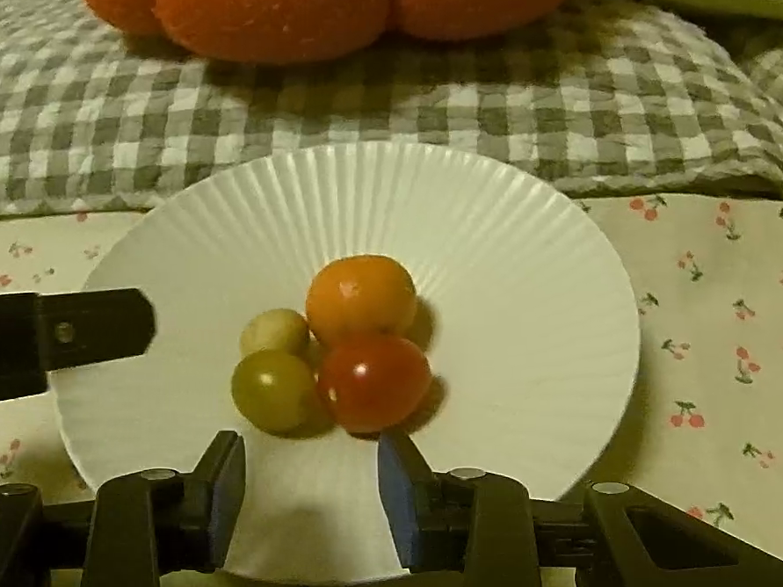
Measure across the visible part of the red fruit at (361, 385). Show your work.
Real size ≈ 3.8 cm
Edges: (322, 402), (426, 358)
Apparent size = √((426 − 322)² + (402 − 358)²) = 113 px
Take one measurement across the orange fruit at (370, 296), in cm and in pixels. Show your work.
Real size ≈ 4.2 cm
Edges: (305, 307), (415, 289)
Apparent size = √((415 − 305)² + (307 − 289)²) = 111 px
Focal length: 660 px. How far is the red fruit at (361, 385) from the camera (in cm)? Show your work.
Depth = focal length × real size ÷ apparent size = 660 × 3.8 ÷ 113 = 22.2 cm
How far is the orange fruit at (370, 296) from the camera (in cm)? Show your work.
Depth = focal length × real size ÷ apparent size = 660 × 4.2 ÷ 111 = 25.0 cm
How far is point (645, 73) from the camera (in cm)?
32.3
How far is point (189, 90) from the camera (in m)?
0.359
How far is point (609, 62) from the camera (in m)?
0.332
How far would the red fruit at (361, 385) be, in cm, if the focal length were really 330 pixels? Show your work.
Depth = focal length × real size ÷ apparent size = 330 × 3.8 ÷ 113 = 11.1 cm
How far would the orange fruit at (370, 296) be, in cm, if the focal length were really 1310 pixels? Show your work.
Depth = focal length × real size ÷ apparent size = 1310 × 4.2 ÷ 111 = 49.6 cm
